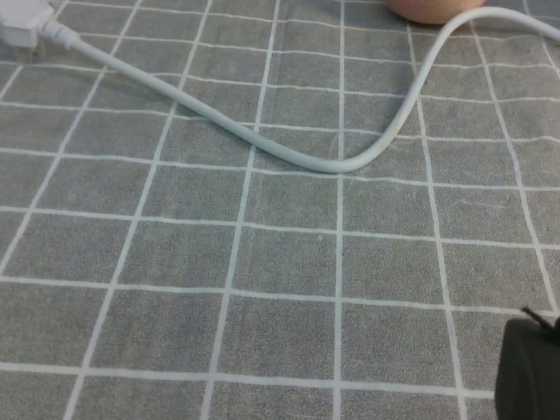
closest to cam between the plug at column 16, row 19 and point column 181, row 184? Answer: Point column 181, row 184.
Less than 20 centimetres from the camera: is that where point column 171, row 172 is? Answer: No.
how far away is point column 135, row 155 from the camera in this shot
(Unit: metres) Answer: Approx. 0.283 metres.
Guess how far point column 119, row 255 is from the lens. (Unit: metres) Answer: Approx. 0.241 metres.
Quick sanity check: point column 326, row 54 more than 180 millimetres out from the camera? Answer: Yes.
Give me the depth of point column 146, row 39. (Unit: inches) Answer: Approx. 14.0 inches.
